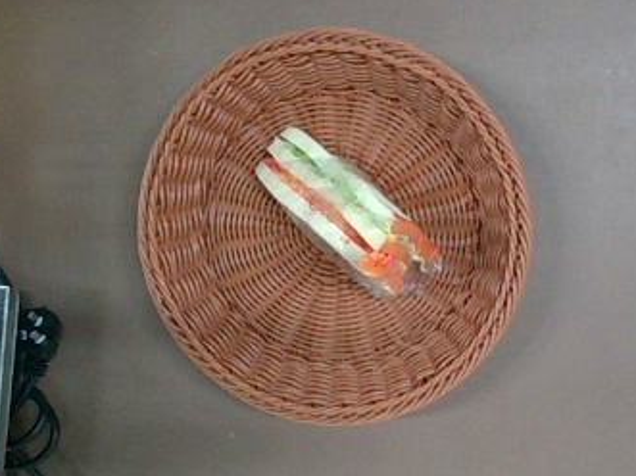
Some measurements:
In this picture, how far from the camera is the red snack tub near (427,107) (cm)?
This image doesn't seem to have a red snack tub in it.

At which pixel can you see a sandwich, and how far away, in cm?
(344,208), 50.9 centimetres

How far away does pixel (158,317) sit from the point where this was shot (cm)?
Around 64.7 centimetres

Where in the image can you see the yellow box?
I can't see the yellow box here.

